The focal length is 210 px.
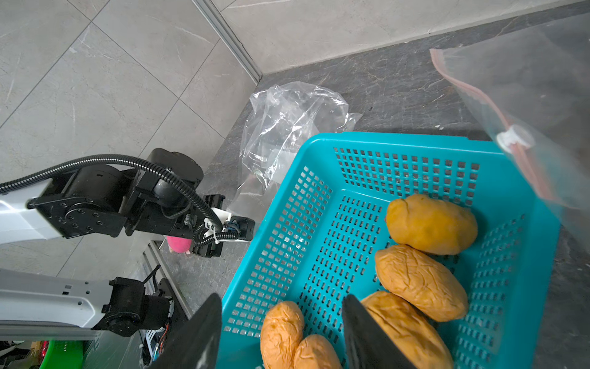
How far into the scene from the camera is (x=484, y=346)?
0.511ft

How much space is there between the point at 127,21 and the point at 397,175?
2.573ft

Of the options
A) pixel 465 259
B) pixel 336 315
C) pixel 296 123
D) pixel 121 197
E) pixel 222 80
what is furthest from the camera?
pixel 222 80

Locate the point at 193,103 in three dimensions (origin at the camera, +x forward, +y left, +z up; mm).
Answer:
(732, 323, 269)

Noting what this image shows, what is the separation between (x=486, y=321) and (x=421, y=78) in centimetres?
36.9

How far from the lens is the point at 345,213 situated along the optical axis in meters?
0.347

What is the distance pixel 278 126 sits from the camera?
46.7 centimetres

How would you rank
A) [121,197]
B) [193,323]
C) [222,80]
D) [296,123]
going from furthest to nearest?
1. [222,80]
2. [296,123]
3. [121,197]
4. [193,323]

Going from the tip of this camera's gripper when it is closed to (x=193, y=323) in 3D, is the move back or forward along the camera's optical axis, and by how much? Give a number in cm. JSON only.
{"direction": "back", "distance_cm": 2.1}

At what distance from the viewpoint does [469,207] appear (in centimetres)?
23.1

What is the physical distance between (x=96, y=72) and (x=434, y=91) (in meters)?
0.804

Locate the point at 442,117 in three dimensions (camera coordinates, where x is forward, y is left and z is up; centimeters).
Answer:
(32.7, -25.1, 9.9)

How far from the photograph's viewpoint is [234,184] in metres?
0.589

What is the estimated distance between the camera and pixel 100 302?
374 mm

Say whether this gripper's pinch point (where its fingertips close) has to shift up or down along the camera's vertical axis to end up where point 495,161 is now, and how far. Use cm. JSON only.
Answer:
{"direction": "up", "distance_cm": 7.0}

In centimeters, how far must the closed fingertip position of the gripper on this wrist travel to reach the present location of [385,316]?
17.3

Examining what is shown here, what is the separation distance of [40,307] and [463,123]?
0.706 meters

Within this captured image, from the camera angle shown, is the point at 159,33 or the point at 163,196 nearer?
the point at 163,196

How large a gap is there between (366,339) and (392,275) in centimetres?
18.6

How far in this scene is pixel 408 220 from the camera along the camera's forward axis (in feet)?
0.766

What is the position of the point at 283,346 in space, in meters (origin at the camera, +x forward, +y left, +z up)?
(0.263, 0.001, -0.193)

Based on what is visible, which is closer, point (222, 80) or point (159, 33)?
point (159, 33)

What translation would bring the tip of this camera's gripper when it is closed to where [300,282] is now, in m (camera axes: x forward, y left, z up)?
(0.242, -0.025, -0.097)

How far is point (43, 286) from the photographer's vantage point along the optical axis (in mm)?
335

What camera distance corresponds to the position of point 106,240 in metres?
0.643

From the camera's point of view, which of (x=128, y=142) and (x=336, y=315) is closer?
(x=336, y=315)

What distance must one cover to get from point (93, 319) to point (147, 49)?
65.8cm
